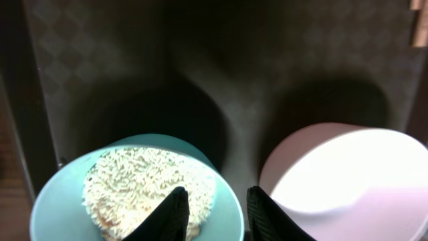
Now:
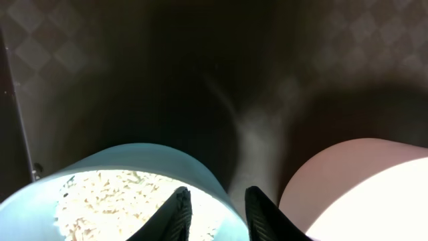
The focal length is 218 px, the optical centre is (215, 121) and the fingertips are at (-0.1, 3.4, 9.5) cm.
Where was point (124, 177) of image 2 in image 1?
[134, 162]
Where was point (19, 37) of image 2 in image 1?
[48, 60]
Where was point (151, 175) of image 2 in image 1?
[155, 160]
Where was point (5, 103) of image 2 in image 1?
[38, 111]
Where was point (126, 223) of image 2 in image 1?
[138, 199]
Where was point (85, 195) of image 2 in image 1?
[105, 178]
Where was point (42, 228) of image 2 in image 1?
[73, 208]
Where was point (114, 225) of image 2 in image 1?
[129, 202]
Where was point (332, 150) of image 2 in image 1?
[296, 134]
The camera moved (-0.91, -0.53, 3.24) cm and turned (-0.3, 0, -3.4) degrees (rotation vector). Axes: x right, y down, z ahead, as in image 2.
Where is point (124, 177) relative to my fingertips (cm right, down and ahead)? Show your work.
Same point in image 1: (134, 162)
Lens distortion: small
Without the rotation = (134, 162) rotated by (0.3, 0, 3.4) degrees = (132, 156)
Shift in y = 156 - 177 = -21 px
Pixels from centre = 156 - 121 = 35 px
Depth = (focal length · move down - pixels from centre · move ahead) / shift = (218 · (-0.53) - 35 · 3.24) / (-21) = (-115.54 - 113.4) / (-21) = -228.94 / (-21) = 10.9 cm
Right of the camera = (x - centre x) · depth / focal length = (124 - 215) · 10.9 / 218 = -4.5 cm
Down from the camera = (y - centre y) · depth / focal length = (177 - 121) · 10.9 / 218 = 2.8 cm
Offset = (right, down, depth) - fingertips = (-4.5, 2.8, 10.9) - (-0.1, 3.4, 9.5) = (-4.4, -0.6, 1.4) cm
Between the fingers? maybe
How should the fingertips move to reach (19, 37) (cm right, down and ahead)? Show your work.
Same point in image 1: (48, 60)
Lens distortion: small
Without the rotation = (48, 60) rotated by (0.3, 0, 3.4) degrees = (52, 49)
Shift in x = 52 - 19 = 33 px
Pixels from centre = 52 - 215 = -163 px
Depth = (focal length · move right - pixels from centre · move ahead) / shift = (218 · (-0.91) - (-163) · 3.24) / 33 = (-198.38 - (-528.12)) / 33 = 329.74 / 33 = 10.0 cm
Right of the camera = (x - centre x) · depth / focal length = (19 - 215) · 10.0 / 218 = -9.0 cm
Down from the camera = (y - centre y) · depth / focal length = (37 - 121) · 10.0 / 218 = -3.9 cm
Offset = (right, down, depth) - fingertips = (-9.0, -3.9, 10.0) - (-0.1, 3.4, 9.5) = (-8.9, -7.3, 0.5) cm
Between the fingers? no
